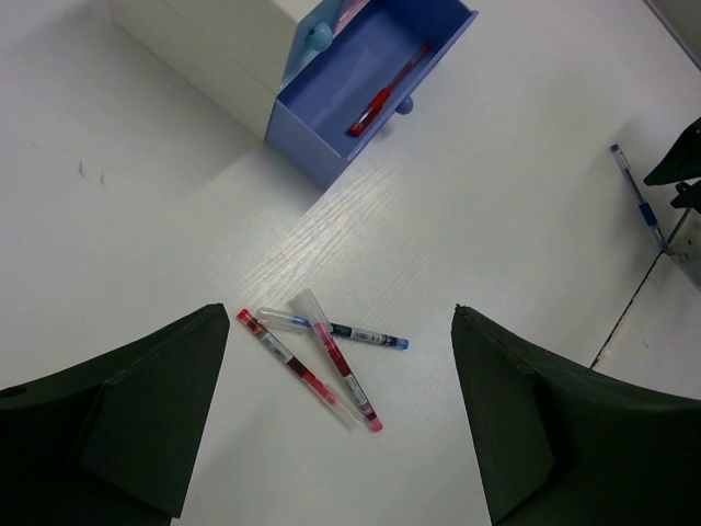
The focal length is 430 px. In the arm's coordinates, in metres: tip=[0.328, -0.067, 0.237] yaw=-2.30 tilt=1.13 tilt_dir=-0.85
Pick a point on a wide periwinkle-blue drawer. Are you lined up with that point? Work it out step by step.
Wide periwinkle-blue drawer: at (318, 106)
Going straight down, the gripper lands at: (274, 349)
Error right in the picture ≈ 0.032 m
Error up in the picture ≈ 0.235 m
Picture right, in the arm's axes = (cos(yaw), sin(yaw)) = (cos(-2.30), sin(-2.30)) = (-0.666, -0.746)
Picture up, in the arm's axes = (-sin(yaw), cos(yaw)) = (0.746, -0.666)
Move = error right × picture right + error up × picture up = 0.032 × (-0.666, -0.746) + 0.235 × (0.746, -0.666) = (0.154, -0.180) m
Target = tip + move = (0.328, -0.067) + (0.154, -0.180) = (0.482, -0.247) m
Distance to move = √(0.154² + (-0.180)²) = 0.237 m
Lined up (within 0.02 m)? 0.237 ≥ 0.02, so no
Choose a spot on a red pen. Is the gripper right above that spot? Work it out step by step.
Red pen: at (356, 128)
Going straight down, the gripper lands at: (274, 349)
Error right in the picture ≈ 0.071 m
Error up in the picture ≈ 0.216 m
Picture right, in the arm's axes = (cos(yaw), sin(yaw)) = (cos(-2.30), sin(-2.30)) = (-0.666, -0.746)
Picture up, in the arm's axes = (-sin(yaw), cos(yaw)) = (0.746, -0.666)
Move = error right × picture right + error up × picture up = 0.071 × (-0.666, -0.746) + 0.216 × (0.746, -0.666) = (0.114, -0.197) m
Target = tip + move = (0.328, -0.067) + (0.114, -0.197) = (0.442, -0.264) m
Distance to move = √(0.114² + (-0.197)²) = 0.228 m
Lined up (within 0.02 m)? 0.228 ≥ 0.02, so no
